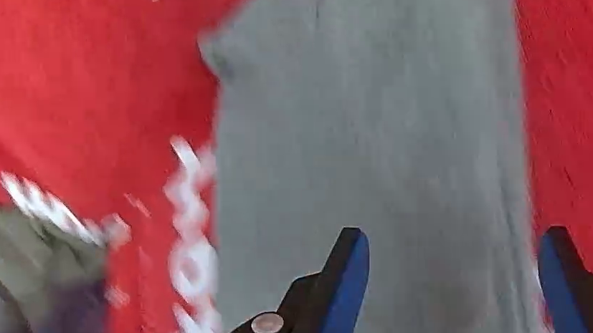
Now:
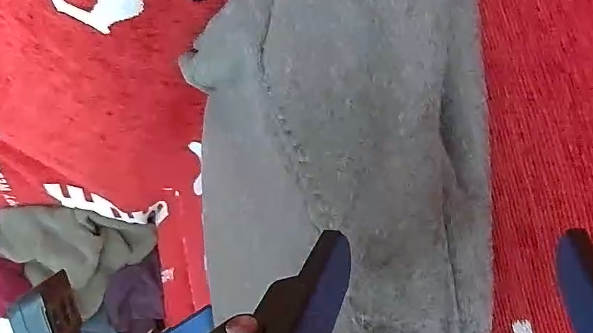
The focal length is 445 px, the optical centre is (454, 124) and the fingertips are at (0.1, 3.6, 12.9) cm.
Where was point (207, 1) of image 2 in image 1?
out of view
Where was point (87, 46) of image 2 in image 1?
[125, 6]
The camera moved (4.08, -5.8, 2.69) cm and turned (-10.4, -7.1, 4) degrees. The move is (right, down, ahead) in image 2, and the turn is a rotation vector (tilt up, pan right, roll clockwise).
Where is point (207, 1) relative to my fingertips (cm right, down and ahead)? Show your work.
In image 1: out of view, so can't triangulate
Depth by eye: about 20.7 cm
Right of the camera: about -13.3 cm
Down from the camera: about -6.7 cm
From the fingertips = (right, down, depth) - fingertips = (-13.3, -6.7, 20.7) - (0.1, 3.6, 12.9) = (-13.4, -10.3, 7.8) cm
Is that point where the fingertips would close? no
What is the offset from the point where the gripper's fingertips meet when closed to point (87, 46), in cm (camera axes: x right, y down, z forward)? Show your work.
In image 1: (125, 6)
Lens distortion: large, but it has little effect on this depth
Corrected for the turn = (125, 6) rotated by (10.4, 7.1, -4) degrees = (178, -50)
Shift in y = -50 - 46 = -96 px
Pixels from centre = -50 - 124 = -174 px
Depth = (focal length * move down - pixels from centre * move ahead) / shift = (445 * (-5.8) - (-174) * 2.69) / (-96) = (-2581 - (-468.06)) / (-96) = -2112.94 / (-96) = 22.0 cm
Right of the camera: about -24.8 cm
Down from the camera: about -5.3 cm
From the fingertips = (right, down, depth) - fingertips = (-24.8, -5.3, 22.0) - (0.1, 3.6, 12.9) = (-24.9, -8.9, 9.1) cm
Is that point where the fingertips would close? no
